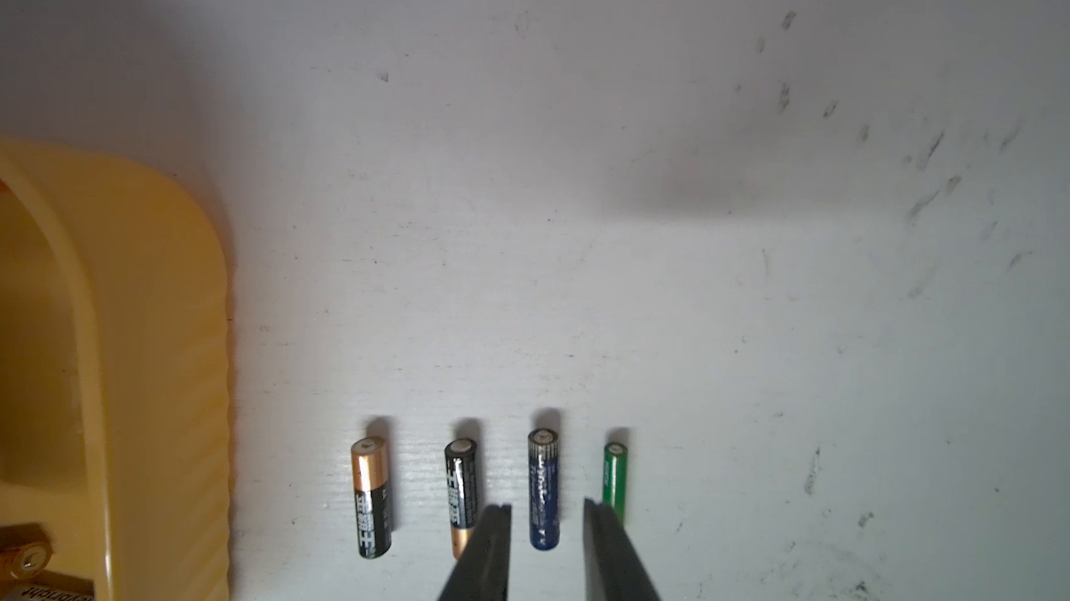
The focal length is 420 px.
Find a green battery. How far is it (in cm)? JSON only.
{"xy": [614, 452], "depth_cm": 17.5}
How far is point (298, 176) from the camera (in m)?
0.17
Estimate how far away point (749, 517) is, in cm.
18.7
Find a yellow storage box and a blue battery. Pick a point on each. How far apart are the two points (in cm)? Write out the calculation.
Yellow storage box: at (87, 262), depth: about 11.0 cm
Blue battery: at (544, 439), depth: about 17.3 cm
Difference in the image plane: about 13.8 cm
Depth difference = 17.3 - 11.0 = 6.3 cm
Total distance = sqrt(difference in the image plane^2 + depth difference^2) = sqrt(13.8^2 + 6.3^2) = 15.2 cm
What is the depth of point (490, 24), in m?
0.15
